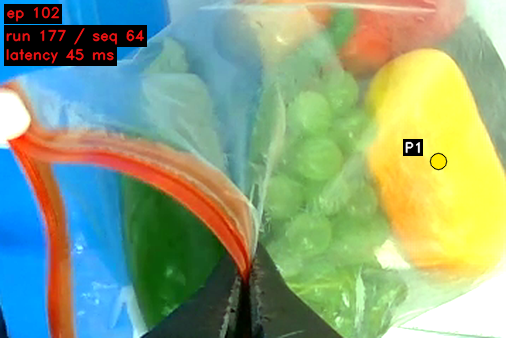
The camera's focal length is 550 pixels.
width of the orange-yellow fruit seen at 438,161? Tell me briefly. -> 5.8 centimeters, roughly.
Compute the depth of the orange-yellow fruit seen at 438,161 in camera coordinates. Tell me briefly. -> 24.3 centimeters or so.
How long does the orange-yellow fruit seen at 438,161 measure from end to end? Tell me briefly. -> It measures roughly 10.7 centimeters.
